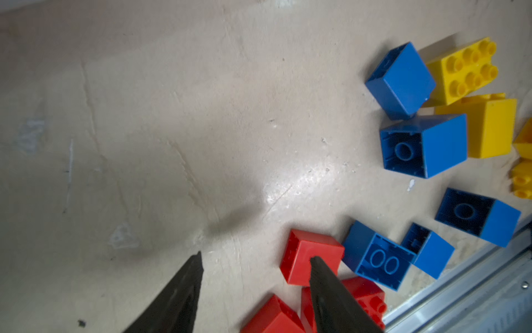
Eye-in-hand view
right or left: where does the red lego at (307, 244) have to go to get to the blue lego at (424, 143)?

right

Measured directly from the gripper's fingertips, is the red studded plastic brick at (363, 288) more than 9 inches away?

No.

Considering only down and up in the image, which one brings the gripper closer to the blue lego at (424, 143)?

up

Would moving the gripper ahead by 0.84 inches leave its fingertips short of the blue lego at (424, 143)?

Yes.

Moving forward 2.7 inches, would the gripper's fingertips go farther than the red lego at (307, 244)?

Yes.

